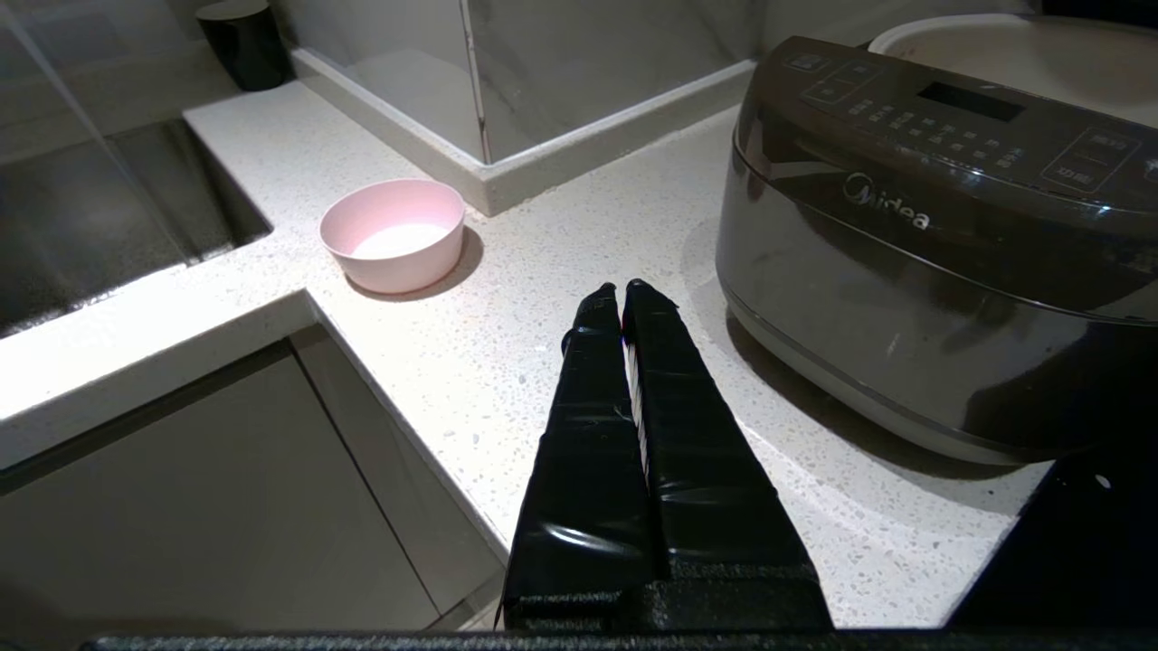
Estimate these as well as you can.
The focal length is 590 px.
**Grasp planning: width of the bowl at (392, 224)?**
I'd say 12.2 centimetres.

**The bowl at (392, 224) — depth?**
Roughly 54.8 centimetres.

